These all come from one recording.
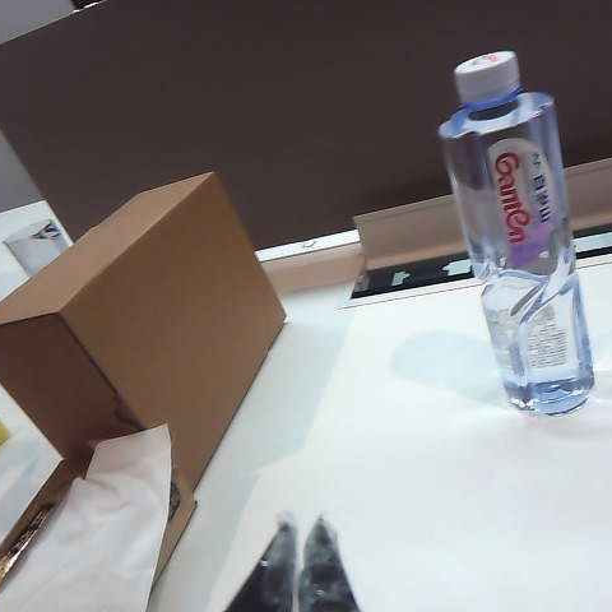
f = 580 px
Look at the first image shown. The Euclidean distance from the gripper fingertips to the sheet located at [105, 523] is 12.4 inches.
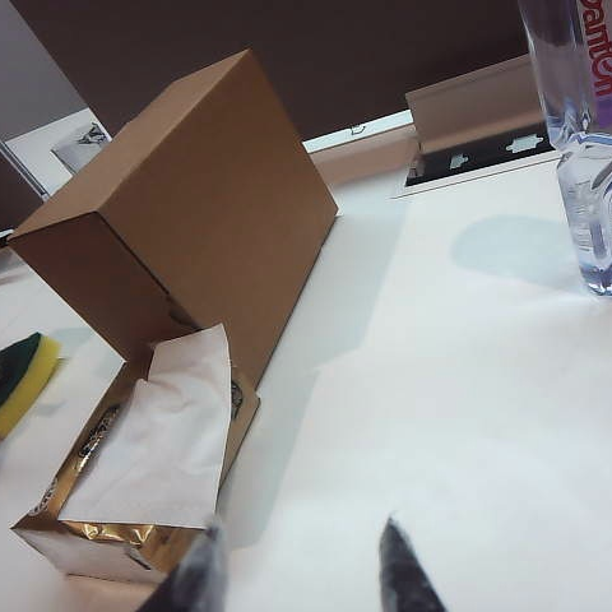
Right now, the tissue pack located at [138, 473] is 10.9 inches from the gripper tips.
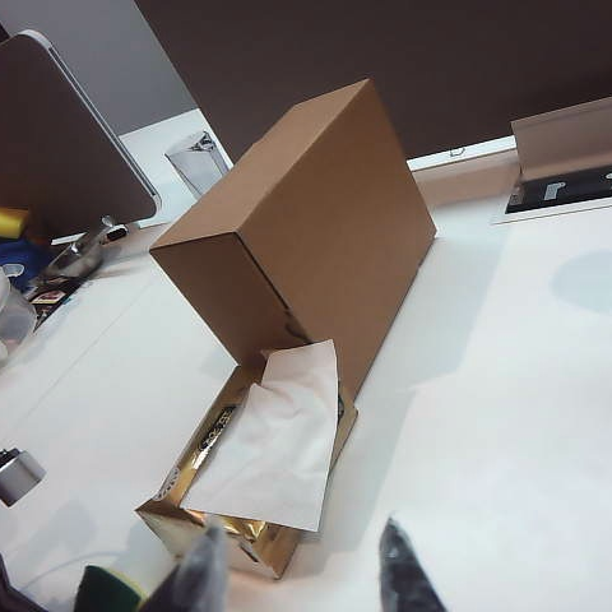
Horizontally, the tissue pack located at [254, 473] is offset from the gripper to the left.
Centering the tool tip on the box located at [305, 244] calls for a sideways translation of 1.5 inches left.
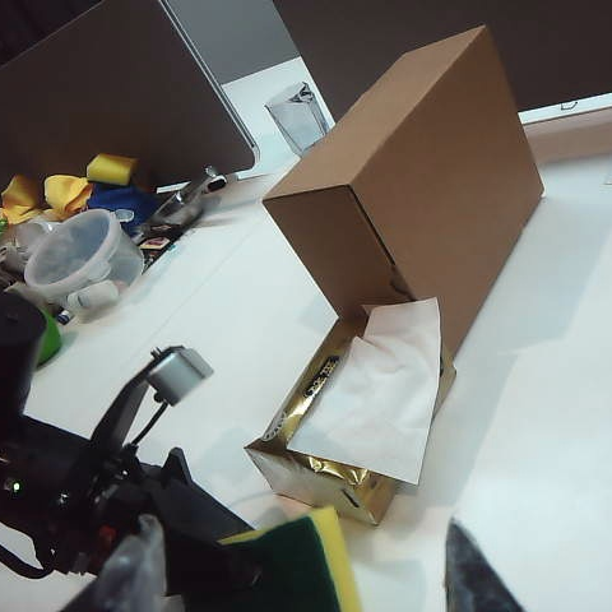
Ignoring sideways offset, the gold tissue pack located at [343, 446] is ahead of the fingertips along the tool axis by 8.1 inches.
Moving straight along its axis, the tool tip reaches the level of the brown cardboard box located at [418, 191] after 13.3 inches.
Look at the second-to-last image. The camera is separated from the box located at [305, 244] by 16.5 inches.
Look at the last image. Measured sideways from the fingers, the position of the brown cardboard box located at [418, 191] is 1.7 inches right.
